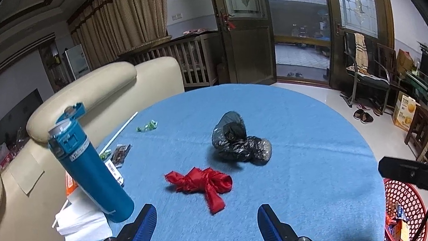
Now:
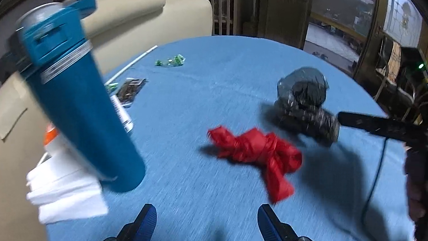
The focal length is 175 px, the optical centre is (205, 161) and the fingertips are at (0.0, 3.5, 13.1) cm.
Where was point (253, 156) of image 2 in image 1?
[196, 186]
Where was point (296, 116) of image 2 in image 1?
[229, 150]
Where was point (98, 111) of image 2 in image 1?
[99, 172]
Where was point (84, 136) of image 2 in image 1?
[93, 188]
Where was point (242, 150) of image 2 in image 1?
[187, 184]
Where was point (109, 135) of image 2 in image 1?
[107, 185]
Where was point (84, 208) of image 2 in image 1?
[96, 234]
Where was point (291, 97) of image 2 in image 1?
[222, 137]
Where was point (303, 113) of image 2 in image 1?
[233, 146]
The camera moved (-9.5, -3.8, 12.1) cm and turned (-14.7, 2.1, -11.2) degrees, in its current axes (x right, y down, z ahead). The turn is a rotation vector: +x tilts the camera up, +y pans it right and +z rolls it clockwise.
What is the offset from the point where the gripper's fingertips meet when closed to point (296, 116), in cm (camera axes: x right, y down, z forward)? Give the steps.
In image 1: (229, 150)
Lens distortion: too large to triangulate
Depth ≈ 23.1 cm
Right of the camera ≈ 13.7 cm
Down from the camera ≈ -6.8 cm
From the fingertips = (right, down, depth) - fingertips = (13.7, -6.8, 23.1) - (0.0, 3.5, 13.1) = (13.7, -10.3, 10.0) cm
Would the fingertips close on that exact spot? no
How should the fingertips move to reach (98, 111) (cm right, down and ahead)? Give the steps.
In image 1: (99, 172)
Lens distortion: too large to triangulate
Depth ≈ 12.3 cm
Right of the camera ≈ -9.0 cm
Down from the camera ≈ -4.2 cm
From the fingertips = (right, down, depth) - fingertips = (-9.0, -4.2, 12.3) - (0.0, 3.5, 13.1) = (-9.0, -7.7, -0.8) cm
Would the fingertips close on that exact spot? no
